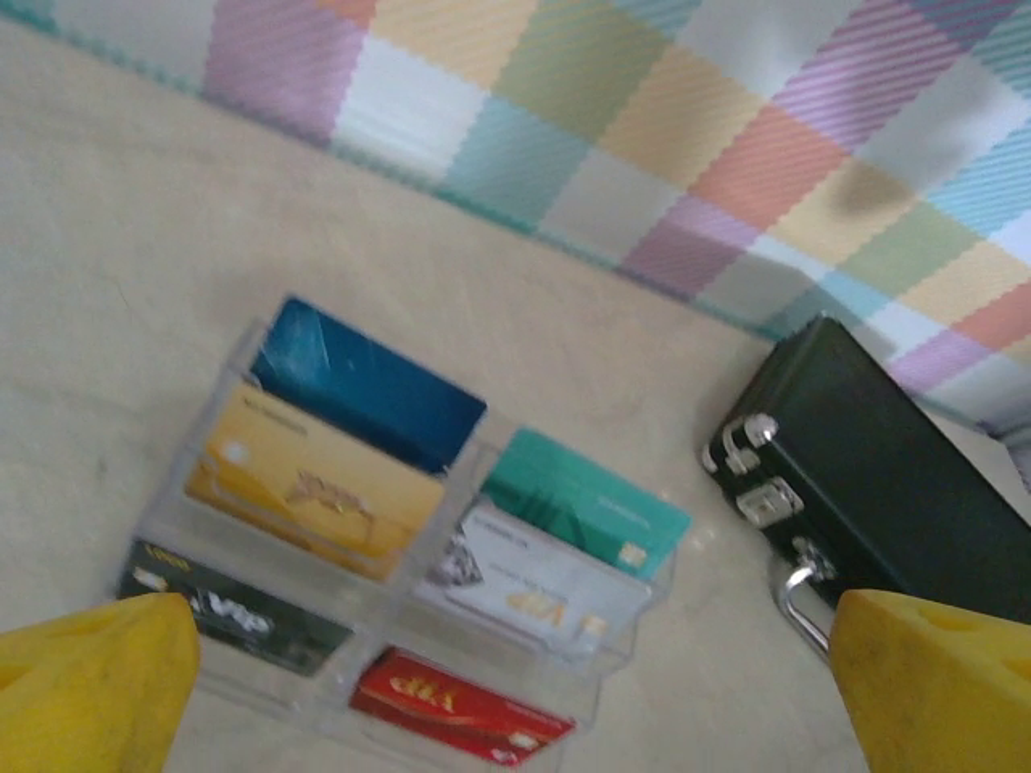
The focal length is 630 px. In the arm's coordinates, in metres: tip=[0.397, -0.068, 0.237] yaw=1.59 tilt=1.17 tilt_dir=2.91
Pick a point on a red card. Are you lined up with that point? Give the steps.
Red card: pixel (403, 688)
Spot straight below the gripper: below the picture
Offset right in the picture ≈ 0.054 m
Offset up in the picture ≈ 0.029 m
Picture right, in the arm's axes = (cos(yaw), sin(yaw)) = (cos(1.59), sin(1.59)) = (-0.019, 1.000)
Picture up, in the arm's axes = (-sin(yaw), cos(yaw)) = (-1.000, -0.019)
Move = offset right × picture right + offset up × picture up = 0.054 × (-0.019, 1.000) + 0.029 × (-1.000, -0.019) = (-0.030, 0.053) m
New position = tip + move = (0.397, -0.068) + (-0.030, 0.053) = (0.367, -0.015) m
Distance to move = √((-0.030)² + 0.053²) = 0.061 m
Lined up (within 0.02 m)? 0.061 ≥ 0.02, so no
